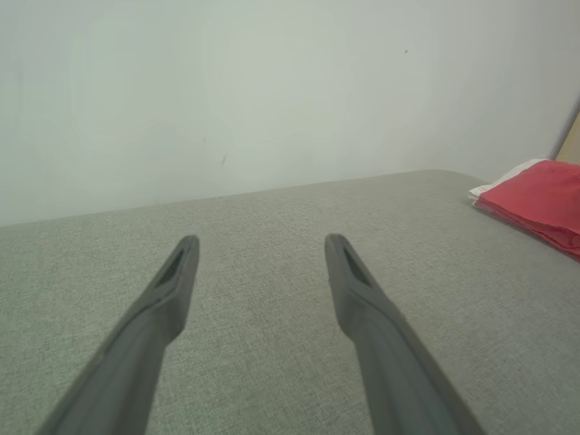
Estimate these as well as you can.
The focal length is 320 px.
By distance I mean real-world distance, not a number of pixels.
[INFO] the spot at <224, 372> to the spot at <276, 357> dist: 3 centimetres.
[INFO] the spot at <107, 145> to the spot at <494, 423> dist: 52 centimetres.
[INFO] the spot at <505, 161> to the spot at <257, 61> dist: 94 centimetres.
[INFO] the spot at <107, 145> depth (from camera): 44 centimetres.
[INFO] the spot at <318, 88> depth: 60 centimetres.
